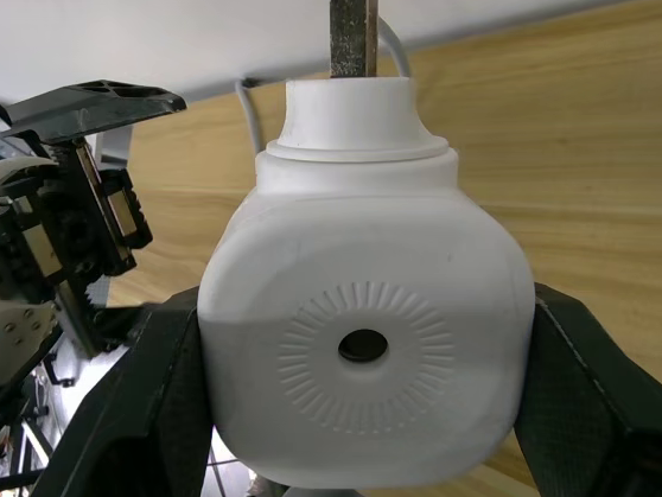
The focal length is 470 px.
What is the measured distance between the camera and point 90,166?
17.4 centimetres

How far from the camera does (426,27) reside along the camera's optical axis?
0.287 meters

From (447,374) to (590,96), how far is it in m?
0.208

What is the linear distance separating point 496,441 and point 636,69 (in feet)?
0.689

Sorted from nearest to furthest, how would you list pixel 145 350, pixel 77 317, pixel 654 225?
pixel 145 350, pixel 77 317, pixel 654 225

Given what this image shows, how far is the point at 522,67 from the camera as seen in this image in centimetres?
25.4

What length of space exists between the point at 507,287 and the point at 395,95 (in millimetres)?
35

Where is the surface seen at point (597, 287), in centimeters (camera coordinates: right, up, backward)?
(12.4, -1.8, -21.8)

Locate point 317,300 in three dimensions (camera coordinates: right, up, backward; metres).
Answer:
(-0.002, -0.008, -0.073)

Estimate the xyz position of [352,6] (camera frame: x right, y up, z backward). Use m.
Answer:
(0.004, 0.040, -0.075)

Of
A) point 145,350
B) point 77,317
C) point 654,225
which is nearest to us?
point 145,350

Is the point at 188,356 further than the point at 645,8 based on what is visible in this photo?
No

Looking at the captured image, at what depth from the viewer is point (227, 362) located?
0.254 ft

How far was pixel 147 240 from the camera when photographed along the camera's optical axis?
0.655 ft

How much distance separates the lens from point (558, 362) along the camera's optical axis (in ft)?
0.239

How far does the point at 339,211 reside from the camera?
0.233 feet

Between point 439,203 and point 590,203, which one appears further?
point 590,203

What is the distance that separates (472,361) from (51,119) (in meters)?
0.153

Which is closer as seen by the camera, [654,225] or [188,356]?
[188,356]

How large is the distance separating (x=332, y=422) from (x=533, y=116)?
0.723 feet

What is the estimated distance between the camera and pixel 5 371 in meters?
0.244

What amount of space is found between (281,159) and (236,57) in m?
0.366

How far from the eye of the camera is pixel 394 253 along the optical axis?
0.232 ft
